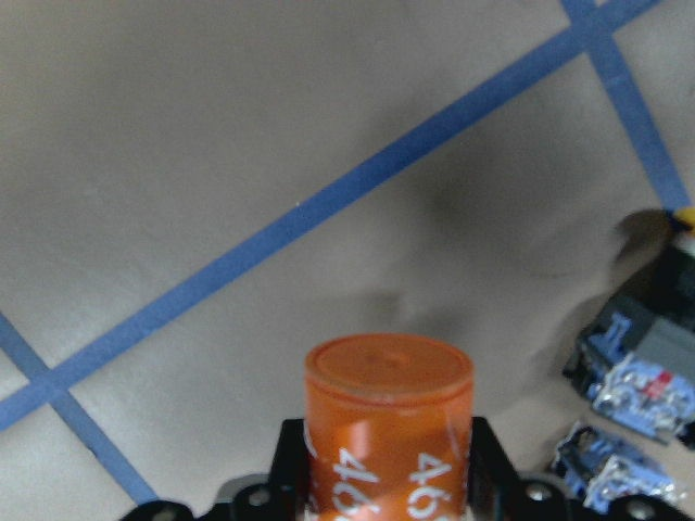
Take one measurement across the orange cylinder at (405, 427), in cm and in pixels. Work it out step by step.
Physical span ≈ 4.4 cm
Endpoints: (305, 427), (470, 427)
Span in the image = 470 − 305 = 165 px
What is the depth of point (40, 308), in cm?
19.2
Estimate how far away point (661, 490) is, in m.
0.18
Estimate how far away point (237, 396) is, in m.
0.20
